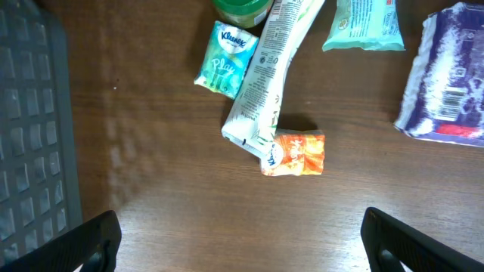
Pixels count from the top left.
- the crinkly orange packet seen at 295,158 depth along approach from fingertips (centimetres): 18
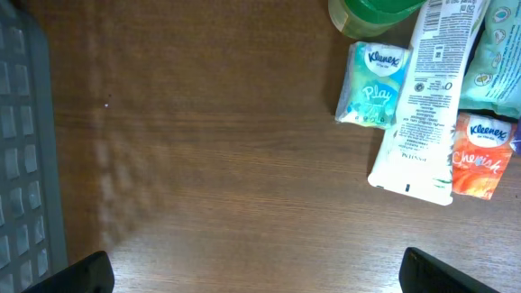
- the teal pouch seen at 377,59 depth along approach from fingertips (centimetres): 20
